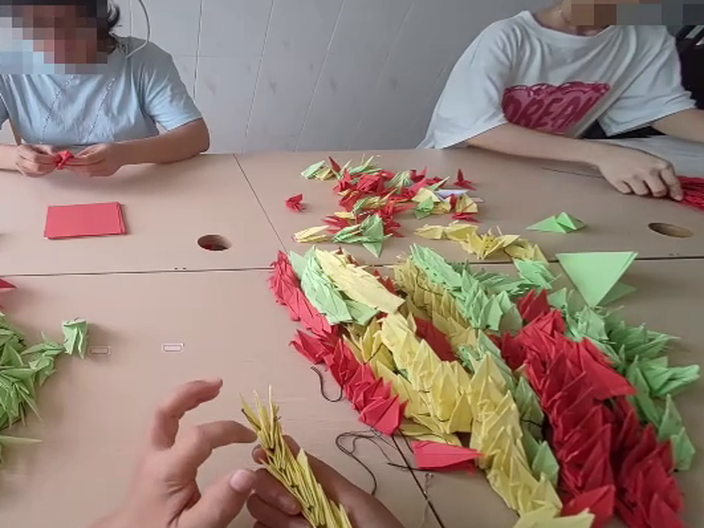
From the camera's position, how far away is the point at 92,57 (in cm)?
67.9

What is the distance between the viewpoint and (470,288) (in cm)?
60.5

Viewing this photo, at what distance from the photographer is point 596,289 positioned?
0.752m

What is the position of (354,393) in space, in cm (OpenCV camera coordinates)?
(0.3, 16.6, 43.9)

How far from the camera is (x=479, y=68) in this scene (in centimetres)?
115.9

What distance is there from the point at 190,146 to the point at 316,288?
0.590 meters

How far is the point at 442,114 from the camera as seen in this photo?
115.9 cm

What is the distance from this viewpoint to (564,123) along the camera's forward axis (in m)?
1.351

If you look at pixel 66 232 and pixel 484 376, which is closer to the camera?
pixel 484 376

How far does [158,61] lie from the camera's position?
0.837m

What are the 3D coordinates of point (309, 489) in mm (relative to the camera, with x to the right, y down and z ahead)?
(-20, 174, 246)

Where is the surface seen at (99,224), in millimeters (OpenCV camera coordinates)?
(-378, -96, 593)

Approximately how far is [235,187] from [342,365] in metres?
0.535

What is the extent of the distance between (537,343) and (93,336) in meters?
0.475

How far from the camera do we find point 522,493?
405 mm

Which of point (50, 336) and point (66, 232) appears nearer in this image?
point (50, 336)

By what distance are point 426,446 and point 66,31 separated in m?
0.939

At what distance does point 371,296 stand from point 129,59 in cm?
80.7

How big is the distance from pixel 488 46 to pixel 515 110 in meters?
0.195

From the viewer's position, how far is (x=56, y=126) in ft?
2.560
